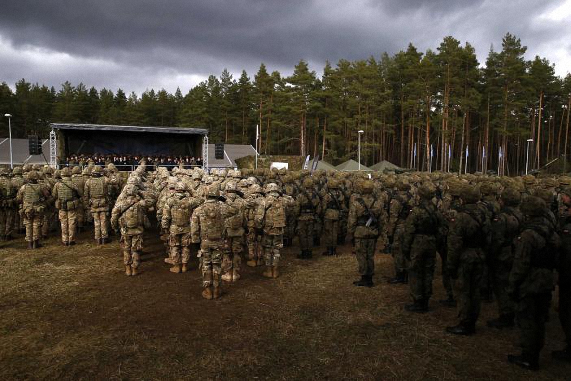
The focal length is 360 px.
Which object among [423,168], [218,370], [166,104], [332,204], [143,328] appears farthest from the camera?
[166,104]

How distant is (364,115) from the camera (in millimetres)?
44469

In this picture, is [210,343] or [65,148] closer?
[210,343]

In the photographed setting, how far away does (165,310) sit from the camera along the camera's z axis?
7.10m

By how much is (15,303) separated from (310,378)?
6.23 metres

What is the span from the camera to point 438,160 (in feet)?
175

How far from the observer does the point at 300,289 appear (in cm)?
848

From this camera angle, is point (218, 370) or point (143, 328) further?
point (143, 328)

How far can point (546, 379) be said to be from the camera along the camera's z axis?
500 cm

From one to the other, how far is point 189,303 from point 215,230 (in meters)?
1.59

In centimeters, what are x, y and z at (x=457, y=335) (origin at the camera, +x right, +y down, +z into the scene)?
(301, 252, 629)

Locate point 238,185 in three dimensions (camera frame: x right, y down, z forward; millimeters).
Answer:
(-1425, -166, 10961)

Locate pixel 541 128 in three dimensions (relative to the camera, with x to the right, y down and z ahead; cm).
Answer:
(3785, -919, 5334)

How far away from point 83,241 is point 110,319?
23.6 ft

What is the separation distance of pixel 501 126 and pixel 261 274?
44.0 meters

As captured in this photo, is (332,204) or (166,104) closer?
(332,204)

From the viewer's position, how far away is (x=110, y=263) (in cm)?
1023

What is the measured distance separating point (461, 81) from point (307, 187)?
119 ft

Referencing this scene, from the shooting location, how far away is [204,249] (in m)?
7.65

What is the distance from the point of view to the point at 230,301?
766 cm

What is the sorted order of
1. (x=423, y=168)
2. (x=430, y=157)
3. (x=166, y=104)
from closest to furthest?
(x=430, y=157), (x=423, y=168), (x=166, y=104)

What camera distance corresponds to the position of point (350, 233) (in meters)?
9.24

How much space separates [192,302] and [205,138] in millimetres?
21228
